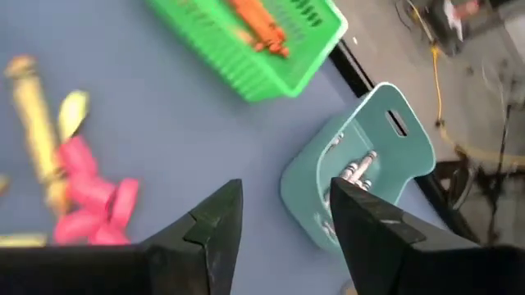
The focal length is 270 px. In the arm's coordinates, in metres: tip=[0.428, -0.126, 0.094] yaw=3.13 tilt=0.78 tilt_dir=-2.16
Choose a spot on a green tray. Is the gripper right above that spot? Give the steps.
Green tray: at (265, 76)
Going straight down, the gripper lands at: (209, 204)
Offset right in the image ≈ 0.018 m
Offset up in the image ≈ 0.083 m
Image right, in the arm's axes = (cos(yaw), sin(yaw)) = (cos(3.13), sin(3.13)) = (-1.000, 0.012)
Image up, in the arm's axes = (-sin(yaw), cos(yaw)) = (-0.012, -1.000)
Move = offset right · image right + offset up · image up = 0.018 · (-1.000, 0.012) + 0.083 · (-0.012, -1.000) = (-0.019, -0.083) m
Goal = tip + move = (0.428, -0.126) + (-0.019, -0.083) = (0.409, -0.209) m
Distance to move = √((-0.019)² + (-0.083)²) = 0.085 m
Lined up (within 0.02 m)? 0.085 ≥ 0.02, so no
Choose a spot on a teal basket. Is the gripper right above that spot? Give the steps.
Teal basket: at (381, 128)
Going straight down, the gripper lands at: (209, 204)
Offset right in the image ≈ 0.179 m
Offset up in the image ≈ 0.085 m
Image right, in the arm's axes = (cos(yaw), sin(yaw)) = (cos(3.13), sin(3.13)) = (-1.000, 0.012)
Image up, in the arm's axes = (-sin(yaw), cos(yaw)) = (-0.012, -1.000)
Move = offset right · image right + offset up · image up = 0.179 · (-1.000, 0.012) + 0.085 · (-0.012, -1.000) = (-0.180, -0.083) m
Goal = tip + move = (0.428, -0.126) + (-0.180, -0.083) = (0.248, -0.209) m
Distance to move = √((-0.180)² + (-0.083)²) = 0.198 m
Lined up (within 0.02 m)? 0.198 ≥ 0.02, so no
